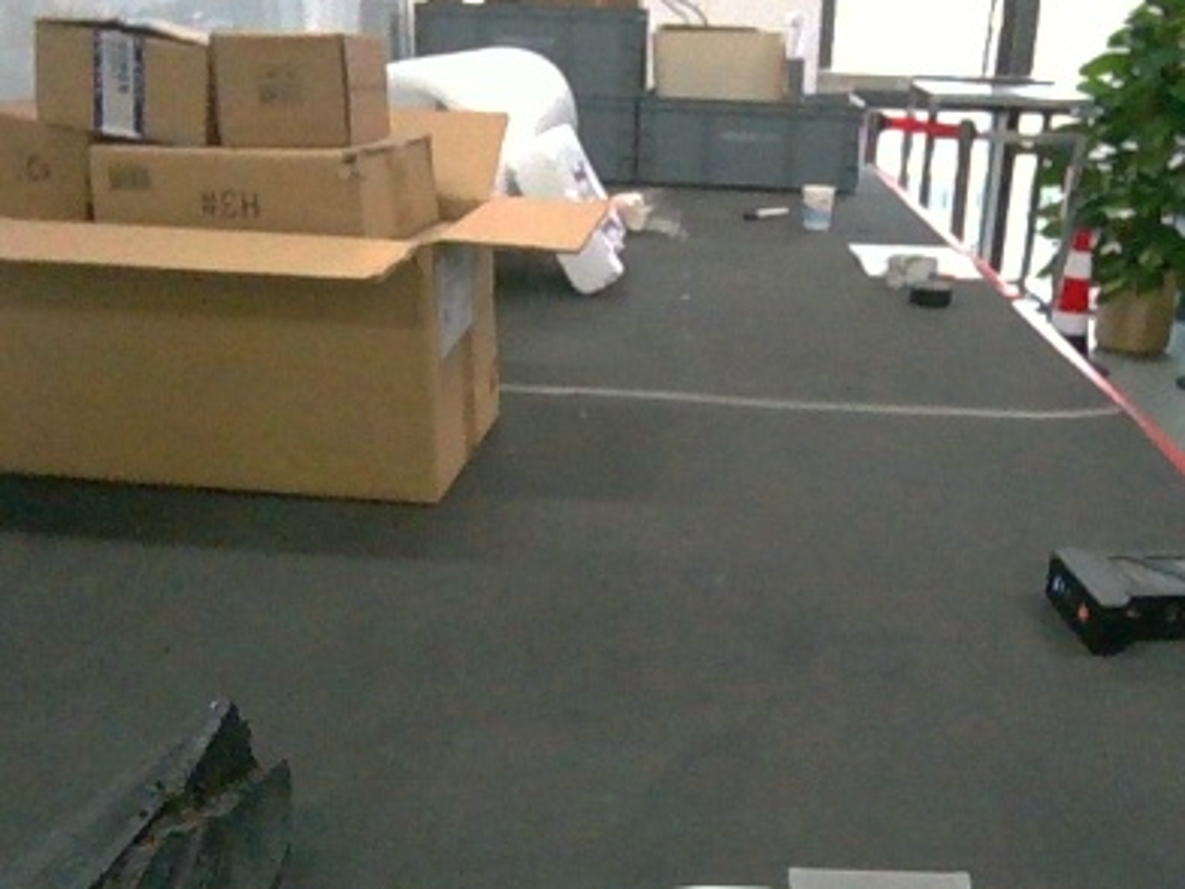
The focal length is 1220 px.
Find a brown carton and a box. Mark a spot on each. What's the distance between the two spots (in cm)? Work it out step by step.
Brown carton: at (31, 164), depth ~ 109.9 cm
Box: at (294, 89), depth ~ 106.7 cm
Gap across the image ~ 25.5 cm
Depth gap = 109.9 - 106.7 = 3.2 cm
Total distance = sqrt(gap across the image**2 + depth gap**2) = sqrt(25.5**2 + 3.2**2) = 25.7 cm
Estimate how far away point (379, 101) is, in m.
1.152
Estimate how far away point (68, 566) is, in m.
1.002
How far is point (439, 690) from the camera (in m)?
0.849
